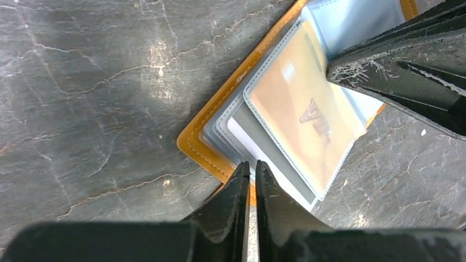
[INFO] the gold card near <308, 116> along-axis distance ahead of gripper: 33mm
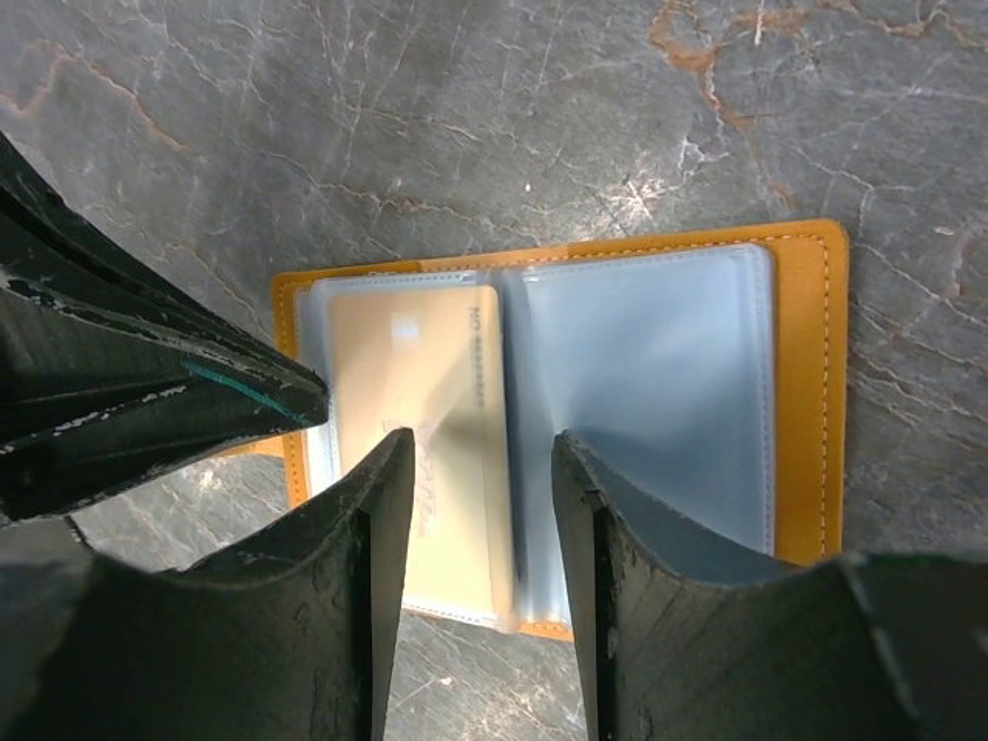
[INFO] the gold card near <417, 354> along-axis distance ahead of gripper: 26mm
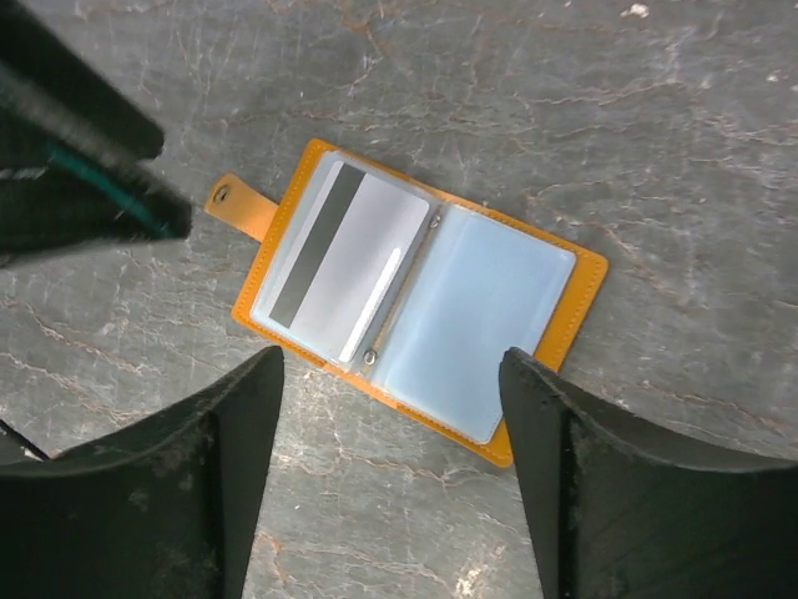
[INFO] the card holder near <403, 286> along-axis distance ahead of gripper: 72mm
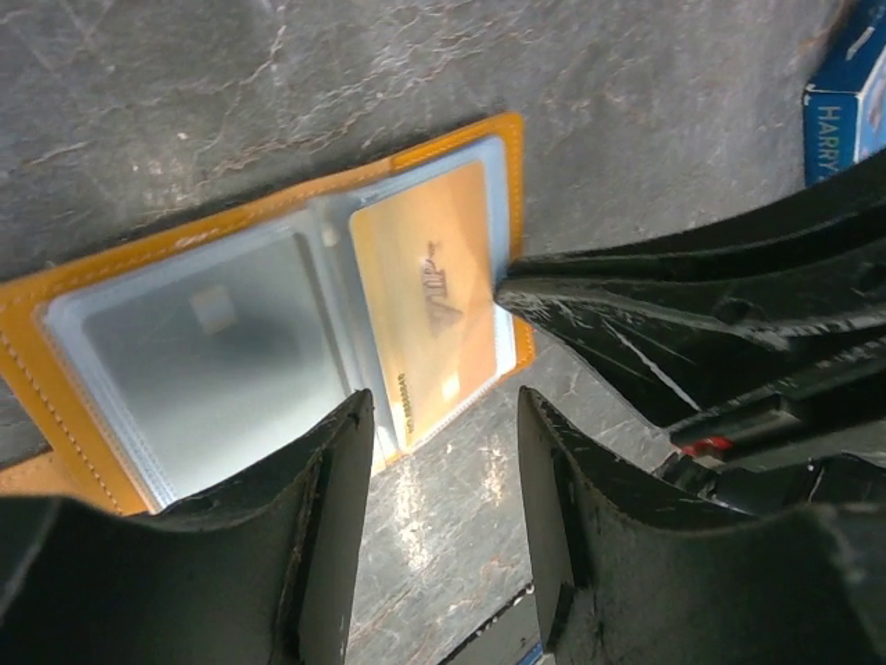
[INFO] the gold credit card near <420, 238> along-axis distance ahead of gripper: 52mm
